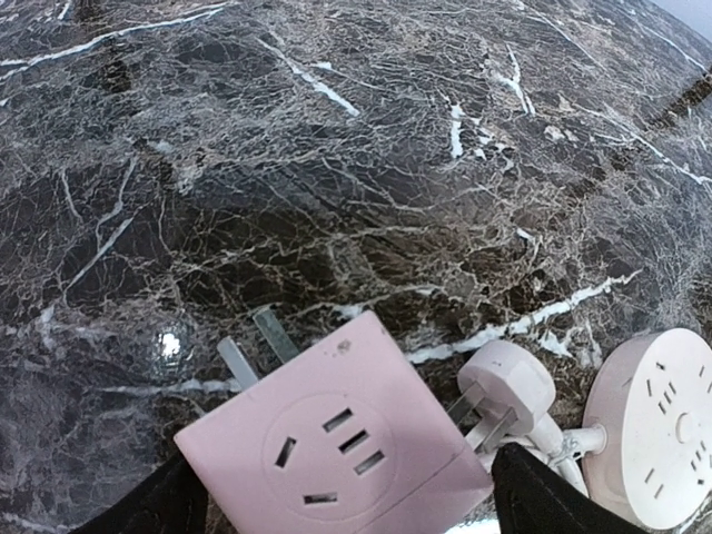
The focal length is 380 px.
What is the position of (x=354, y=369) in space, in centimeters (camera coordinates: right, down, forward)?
(0.2, 2.4, 8.7)

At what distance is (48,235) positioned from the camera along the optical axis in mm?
145

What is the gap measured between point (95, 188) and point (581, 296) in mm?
247

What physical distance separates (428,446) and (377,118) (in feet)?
0.519

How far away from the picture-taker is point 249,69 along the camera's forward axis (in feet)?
0.620

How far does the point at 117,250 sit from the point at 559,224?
8.53 inches

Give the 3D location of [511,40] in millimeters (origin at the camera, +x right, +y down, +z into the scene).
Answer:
(122, -169, 231)

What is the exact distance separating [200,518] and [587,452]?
15.6 centimetres

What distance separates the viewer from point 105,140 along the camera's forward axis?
0.165m

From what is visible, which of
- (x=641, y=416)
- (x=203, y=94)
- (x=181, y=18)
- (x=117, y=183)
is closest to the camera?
(x=641, y=416)

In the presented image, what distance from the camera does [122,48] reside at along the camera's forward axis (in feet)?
0.617

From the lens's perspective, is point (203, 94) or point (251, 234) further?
point (203, 94)

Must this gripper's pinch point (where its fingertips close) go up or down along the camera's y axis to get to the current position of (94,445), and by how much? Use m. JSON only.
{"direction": "down", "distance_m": 0.018}

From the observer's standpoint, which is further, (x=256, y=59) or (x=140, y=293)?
(x=256, y=59)

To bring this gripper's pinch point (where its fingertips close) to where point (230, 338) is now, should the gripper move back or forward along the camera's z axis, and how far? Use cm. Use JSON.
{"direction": "forward", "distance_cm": 5.0}

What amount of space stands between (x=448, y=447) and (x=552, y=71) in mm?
266

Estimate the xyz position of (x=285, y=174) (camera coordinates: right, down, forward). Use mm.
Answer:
(-28, -43, 169)

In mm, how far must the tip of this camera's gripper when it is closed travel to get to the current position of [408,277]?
87

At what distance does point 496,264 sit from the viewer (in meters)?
0.167

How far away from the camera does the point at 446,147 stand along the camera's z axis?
7.30 inches

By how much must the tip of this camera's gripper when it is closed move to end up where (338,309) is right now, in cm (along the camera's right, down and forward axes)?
(-0.6, -3.8, 6.0)

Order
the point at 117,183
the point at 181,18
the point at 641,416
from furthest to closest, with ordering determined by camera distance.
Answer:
the point at 181,18
the point at 117,183
the point at 641,416

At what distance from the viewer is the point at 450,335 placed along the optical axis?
15.4 cm

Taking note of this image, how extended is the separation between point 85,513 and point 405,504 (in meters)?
0.135

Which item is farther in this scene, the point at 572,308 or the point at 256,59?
the point at 256,59

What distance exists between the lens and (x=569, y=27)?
257mm

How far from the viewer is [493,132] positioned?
0.636ft
